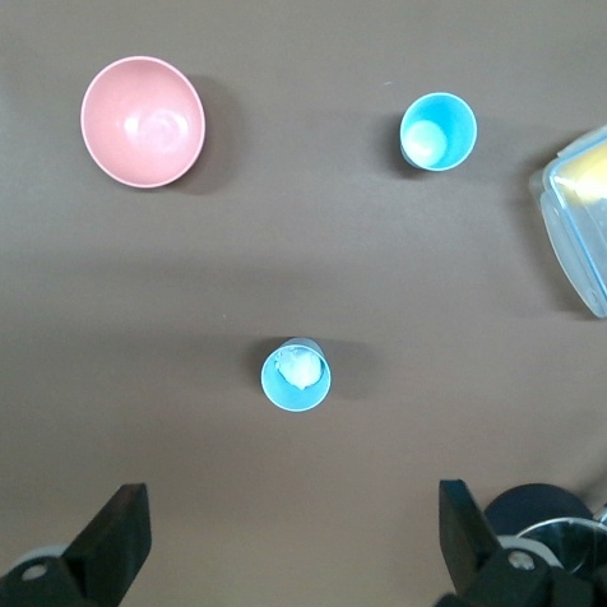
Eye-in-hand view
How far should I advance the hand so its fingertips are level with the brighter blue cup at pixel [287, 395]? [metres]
approximately 0.432 metres

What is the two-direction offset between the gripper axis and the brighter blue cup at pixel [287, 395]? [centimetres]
3.5 centimetres to the left and 9.8 centimetres down

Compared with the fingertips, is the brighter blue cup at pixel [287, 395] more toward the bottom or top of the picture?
top

